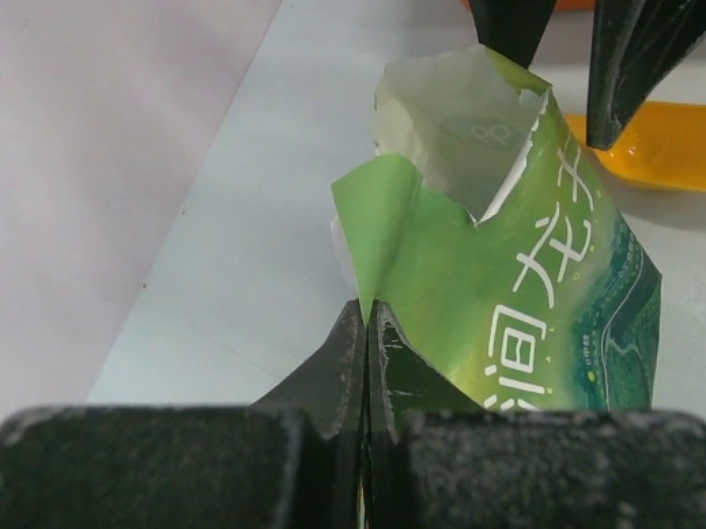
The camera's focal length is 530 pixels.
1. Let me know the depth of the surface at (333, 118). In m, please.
approx. 0.540 metres
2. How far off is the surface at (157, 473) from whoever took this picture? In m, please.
approx. 0.033 metres
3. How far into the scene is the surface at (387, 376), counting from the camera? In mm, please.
approx. 93 millimetres
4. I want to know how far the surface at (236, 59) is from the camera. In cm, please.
approx. 64.0 centimetres
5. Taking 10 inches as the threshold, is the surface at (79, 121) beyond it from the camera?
yes
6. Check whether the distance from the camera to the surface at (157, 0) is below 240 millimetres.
no
